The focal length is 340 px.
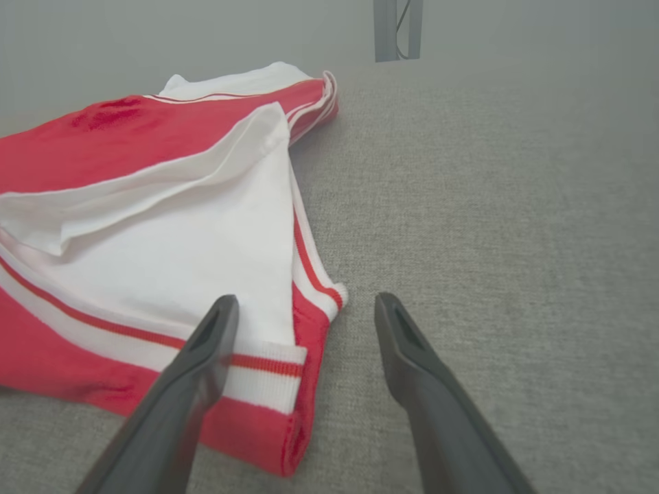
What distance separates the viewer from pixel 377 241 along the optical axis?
0.144 meters

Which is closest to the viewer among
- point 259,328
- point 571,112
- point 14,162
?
point 259,328

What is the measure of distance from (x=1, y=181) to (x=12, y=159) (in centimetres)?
3.6

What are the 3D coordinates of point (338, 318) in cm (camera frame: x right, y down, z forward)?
(0.3, 2.6, 12.2)

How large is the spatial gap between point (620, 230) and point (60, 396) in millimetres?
219

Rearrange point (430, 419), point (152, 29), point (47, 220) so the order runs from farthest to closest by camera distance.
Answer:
point (152, 29) → point (47, 220) → point (430, 419)

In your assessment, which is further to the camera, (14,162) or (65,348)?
(14,162)

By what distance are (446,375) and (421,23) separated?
1.997ft

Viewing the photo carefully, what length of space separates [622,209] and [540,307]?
62 mm

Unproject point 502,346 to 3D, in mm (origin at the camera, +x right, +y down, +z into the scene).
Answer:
(54, 32, 109)

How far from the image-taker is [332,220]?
0.155 metres

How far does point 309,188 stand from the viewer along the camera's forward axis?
0.174 metres

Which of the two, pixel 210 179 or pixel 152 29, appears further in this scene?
pixel 152 29

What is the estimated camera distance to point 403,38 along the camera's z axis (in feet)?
1.865

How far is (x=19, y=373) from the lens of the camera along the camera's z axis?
0.114m

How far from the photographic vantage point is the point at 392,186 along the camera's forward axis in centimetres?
16.7

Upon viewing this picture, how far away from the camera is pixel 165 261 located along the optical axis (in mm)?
128

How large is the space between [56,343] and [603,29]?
28.43 inches

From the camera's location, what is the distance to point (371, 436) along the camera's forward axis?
9.6 centimetres

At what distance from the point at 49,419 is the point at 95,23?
711 millimetres

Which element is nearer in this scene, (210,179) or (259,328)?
(259,328)

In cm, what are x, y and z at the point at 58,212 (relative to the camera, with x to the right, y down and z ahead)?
(-11.5, -1.5, 13.5)

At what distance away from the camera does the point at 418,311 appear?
0.393 ft
